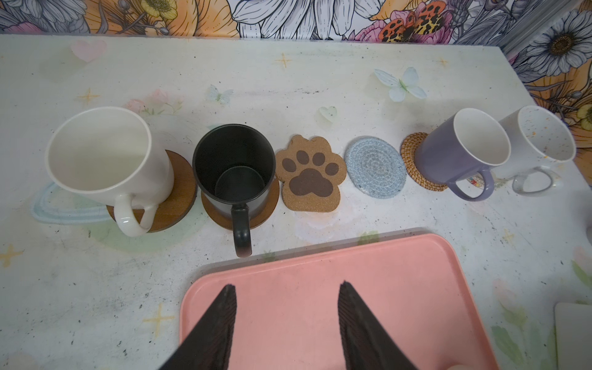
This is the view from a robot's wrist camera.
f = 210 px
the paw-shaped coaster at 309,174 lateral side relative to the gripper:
right
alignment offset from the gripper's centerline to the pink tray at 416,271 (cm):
right by 18.3 / down by 15.9
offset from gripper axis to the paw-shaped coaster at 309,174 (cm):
right by 3.1 / down by 5.2
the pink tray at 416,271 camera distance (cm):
30.0
